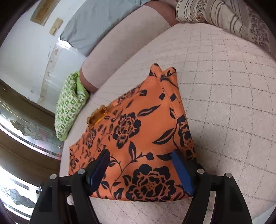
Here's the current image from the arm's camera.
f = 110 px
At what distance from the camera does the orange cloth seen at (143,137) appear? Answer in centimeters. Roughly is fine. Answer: Roughly 17 cm.
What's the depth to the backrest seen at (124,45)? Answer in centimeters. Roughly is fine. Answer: Roughly 48 cm.
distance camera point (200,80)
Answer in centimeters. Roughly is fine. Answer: Roughly 17 cm.
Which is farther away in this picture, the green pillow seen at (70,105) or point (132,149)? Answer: The green pillow seen at (70,105).
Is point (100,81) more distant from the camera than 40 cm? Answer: Yes.
